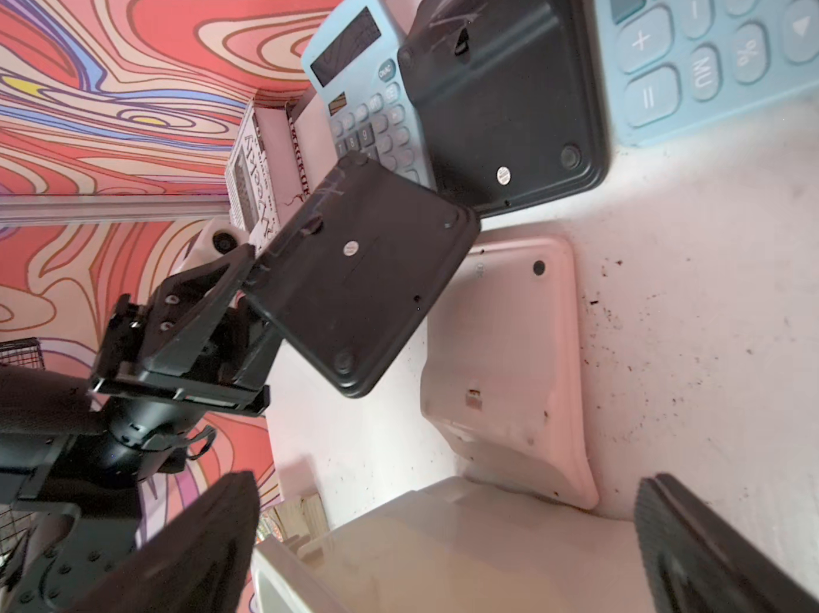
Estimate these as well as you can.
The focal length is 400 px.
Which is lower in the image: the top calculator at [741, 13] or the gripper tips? the gripper tips
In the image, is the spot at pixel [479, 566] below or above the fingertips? below
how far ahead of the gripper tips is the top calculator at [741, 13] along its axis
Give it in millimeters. approx. 99 millimeters
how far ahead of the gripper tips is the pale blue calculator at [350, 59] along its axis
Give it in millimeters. approx. 279 millimeters
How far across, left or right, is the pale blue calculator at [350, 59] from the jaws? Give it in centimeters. left by 8.3 centimeters
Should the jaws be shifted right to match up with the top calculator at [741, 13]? yep
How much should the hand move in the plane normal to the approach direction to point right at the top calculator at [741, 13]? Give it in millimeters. right by 99 millimeters / up by 102 millimeters
